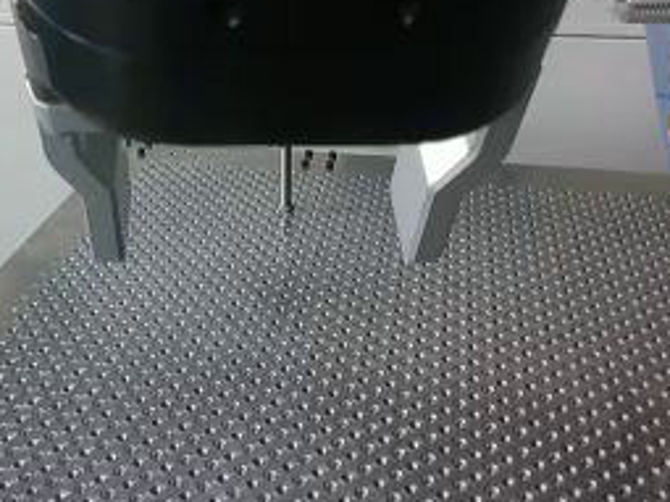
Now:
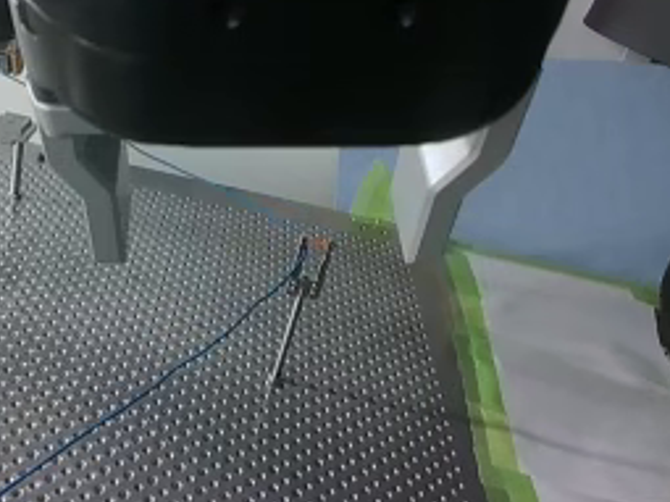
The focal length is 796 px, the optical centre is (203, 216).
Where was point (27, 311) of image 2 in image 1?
[335, 337]
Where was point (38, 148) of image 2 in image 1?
[299, 155]
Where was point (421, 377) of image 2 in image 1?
out of view
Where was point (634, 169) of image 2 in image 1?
out of view
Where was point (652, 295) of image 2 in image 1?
out of view
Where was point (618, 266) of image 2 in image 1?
out of view
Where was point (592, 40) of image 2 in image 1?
out of view
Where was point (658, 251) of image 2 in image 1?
out of view
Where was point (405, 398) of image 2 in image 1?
out of view
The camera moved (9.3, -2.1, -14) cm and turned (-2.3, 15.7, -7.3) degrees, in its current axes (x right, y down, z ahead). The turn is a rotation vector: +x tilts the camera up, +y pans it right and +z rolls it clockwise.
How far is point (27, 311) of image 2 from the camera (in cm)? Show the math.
Same point in image 1: (335, 337)
Lens distortion: small
With the camera's turn undone = (335, 337) rotated by (2.3, -15.7, 7.3) degrees = (102, 306)
Shift in x = 102 - 27 = 75 px
Pixels from centre = 102 - 203 = -101 px
Depth = (focal length · move right - pixels from centre · move ahead) / shift = (796 · 9.3 - (-101) · (-14)) / 75 = (7402.8 - 1414) / 75 = 5988.8 / 75 = 79.9 cm
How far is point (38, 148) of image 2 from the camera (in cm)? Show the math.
Same point in image 1: (299, 155)
Lens distortion: small
With the camera's turn undone = (299, 155) rotated by (2.3, -15.7, 7.3) degrees = (89, 121)
Shift in x = 89 - 38 = 51 px
Pixels from centre = 89 - 203 = -114 px
Depth = (focal length · move right - pixels from centre · move ahead) / shift = (796 · 9.3 - (-114) · (-14)) / 51 = (7402.8 - 1596) / 51 = 5806.8 / 51 = 113.9 cm
